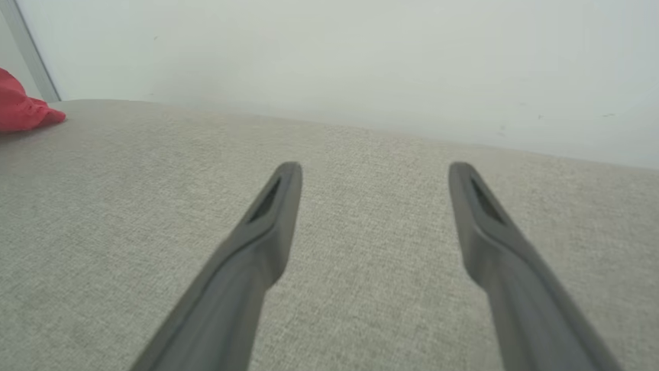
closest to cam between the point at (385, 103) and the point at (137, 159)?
The point at (137, 159).
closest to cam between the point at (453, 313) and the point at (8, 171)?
The point at (453, 313).
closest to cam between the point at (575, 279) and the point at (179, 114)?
The point at (575, 279).
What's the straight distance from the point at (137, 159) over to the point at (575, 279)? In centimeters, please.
33 cm.
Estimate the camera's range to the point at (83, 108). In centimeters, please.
51 cm.
